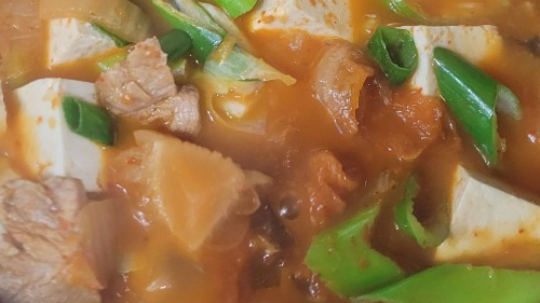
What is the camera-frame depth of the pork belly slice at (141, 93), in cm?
19.4
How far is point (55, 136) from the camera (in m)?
0.188
